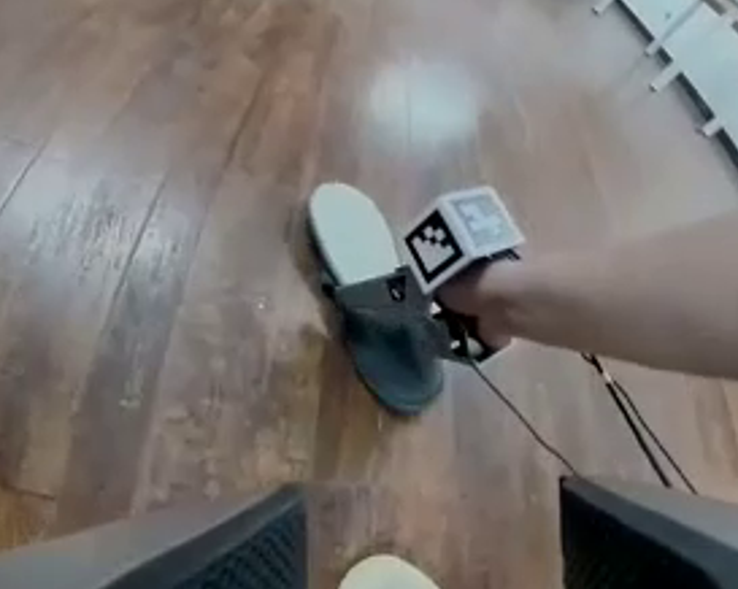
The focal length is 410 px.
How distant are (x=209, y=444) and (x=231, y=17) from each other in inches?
29.88

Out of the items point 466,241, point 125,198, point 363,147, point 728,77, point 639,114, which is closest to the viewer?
point 466,241

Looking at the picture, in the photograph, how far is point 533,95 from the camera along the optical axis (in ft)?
3.614

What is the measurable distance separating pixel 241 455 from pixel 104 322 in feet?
0.637

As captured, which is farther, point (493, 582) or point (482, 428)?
point (482, 428)

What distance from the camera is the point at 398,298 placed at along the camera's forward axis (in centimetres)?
40.4

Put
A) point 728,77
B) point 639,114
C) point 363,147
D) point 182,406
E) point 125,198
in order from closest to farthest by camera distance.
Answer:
point 182,406, point 125,198, point 363,147, point 639,114, point 728,77

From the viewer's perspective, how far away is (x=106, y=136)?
48.0 cm

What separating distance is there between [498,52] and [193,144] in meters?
1.077

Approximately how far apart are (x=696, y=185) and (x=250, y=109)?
1.990 m

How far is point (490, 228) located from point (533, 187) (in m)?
0.590

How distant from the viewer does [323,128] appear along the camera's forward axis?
0.649 m

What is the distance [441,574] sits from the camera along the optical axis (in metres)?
0.405

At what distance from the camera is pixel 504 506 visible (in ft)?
1.549

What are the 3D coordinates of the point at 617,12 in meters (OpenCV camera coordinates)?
(2.564, -3.044, 3.282)

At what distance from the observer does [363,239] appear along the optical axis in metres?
0.529

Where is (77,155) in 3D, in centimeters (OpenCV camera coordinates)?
(-37.2, -17.0, 45.2)

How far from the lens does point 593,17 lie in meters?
2.379

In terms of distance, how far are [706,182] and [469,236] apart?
7.337 feet

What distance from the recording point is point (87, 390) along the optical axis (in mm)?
356

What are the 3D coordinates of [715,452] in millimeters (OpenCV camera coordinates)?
(761, 368, 687)

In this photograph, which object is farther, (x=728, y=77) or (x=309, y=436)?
(x=728, y=77)

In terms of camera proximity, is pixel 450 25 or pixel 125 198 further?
pixel 450 25
